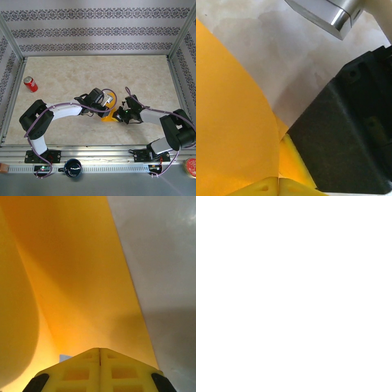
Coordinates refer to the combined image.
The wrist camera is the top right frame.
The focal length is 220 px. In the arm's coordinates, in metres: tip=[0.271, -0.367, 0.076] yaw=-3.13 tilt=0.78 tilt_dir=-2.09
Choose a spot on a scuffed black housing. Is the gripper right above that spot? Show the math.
Scuffed black housing: at (352, 136)
Spot straight below the gripper: (239, 176)
Gap right in the picture: about 0.032 m
Gap up in the picture: about 0.023 m
Picture right, in the arm's axes = (cos(yaw), sin(yaw)) = (cos(-3.13), sin(-3.13)) = (-1.000, -0.012)
Picture up, in the arm's axes = (-sin(yaw), cos(yaw)) = (0.012, -1.000)
Move = gap right * picture right + gap up * picture up = 0.032 * (-1.000, -0.012) + 0.023 * (0.012, -1.000) = (-0.032, -0.023) m
New position = tip + move = (0.271, -0.367) + (-0.032, -0.023) = (0.239, -0.390) m
Distance to move = sqrt((-0.032)^2 + (-0.023)^2) = 0.039 m
Lined up (within 0.02 m)? 0.039 >= 0.02, so no
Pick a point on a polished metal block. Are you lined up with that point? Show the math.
Polished metal block: at (322, 0)
Spot straight below the gripper: (239, 176)
Gap right in the picture: about 0.017 m
Gap up in the picture: about 0.088 m
Picture right, in the arm's axes = (cos(yaw), sin(yaw)) = (cos(-3.13), sin(-3.13)) = (-1.000, -0.012)
Picture up, in the arm's axes = (-sin(yaw), cos(yaw)) = (0.012, -1.000)
Move = gap right * picture right + gap up * picture up = 0.017 * (-1.000, -0.012) + 0.088 * (0.012, -1.000) = (-0.016, -0.088) m
New position = tip + move = (0.271, -0.367) + (-0.016, -0.088) = (0.255, -0.455) m
Distance to move = sqrt((-0.016)^2 + (-0.088)^2) = 0.089 m
Lined up (within 0.02 m)? 0.089 >= 0.02, so no
